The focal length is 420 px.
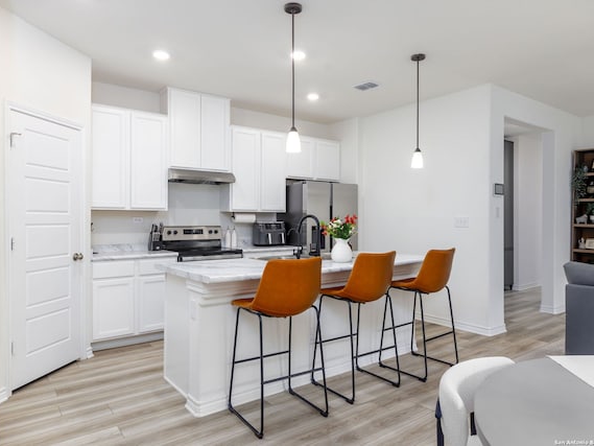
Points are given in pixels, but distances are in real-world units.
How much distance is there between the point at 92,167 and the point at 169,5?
74.2 inches

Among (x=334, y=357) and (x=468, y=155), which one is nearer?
(x=334, y=357)

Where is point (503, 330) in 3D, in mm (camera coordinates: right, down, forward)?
(2300, 1196, 4598)

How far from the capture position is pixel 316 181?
5877 mm

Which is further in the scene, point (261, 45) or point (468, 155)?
point (468, 155)

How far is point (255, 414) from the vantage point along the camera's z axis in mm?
2709

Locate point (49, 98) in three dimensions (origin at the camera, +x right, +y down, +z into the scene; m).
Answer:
(-1.98, -1.00, 3.44)

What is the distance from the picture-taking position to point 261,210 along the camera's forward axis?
5372 mm

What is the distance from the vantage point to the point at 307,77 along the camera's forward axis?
4.36 m

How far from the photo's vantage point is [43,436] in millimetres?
2467

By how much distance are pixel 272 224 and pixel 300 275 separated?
3.11m

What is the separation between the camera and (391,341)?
12.4ft

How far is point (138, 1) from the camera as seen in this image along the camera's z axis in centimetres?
288

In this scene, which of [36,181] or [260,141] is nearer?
[36,181]

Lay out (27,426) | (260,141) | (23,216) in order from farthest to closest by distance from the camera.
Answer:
(260,141) > (23,216) > (27,426)

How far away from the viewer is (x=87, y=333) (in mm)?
3867

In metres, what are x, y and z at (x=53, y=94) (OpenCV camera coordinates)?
(-1.98, -1.05, 3.48)

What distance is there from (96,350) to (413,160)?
11.6 feet

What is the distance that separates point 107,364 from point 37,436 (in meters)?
1.25

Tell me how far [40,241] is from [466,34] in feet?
12.2

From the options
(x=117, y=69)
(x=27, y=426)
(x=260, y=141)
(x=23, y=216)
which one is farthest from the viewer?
(x=260, y=141)

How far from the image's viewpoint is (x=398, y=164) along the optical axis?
5.41 m

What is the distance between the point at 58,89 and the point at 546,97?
5.17m
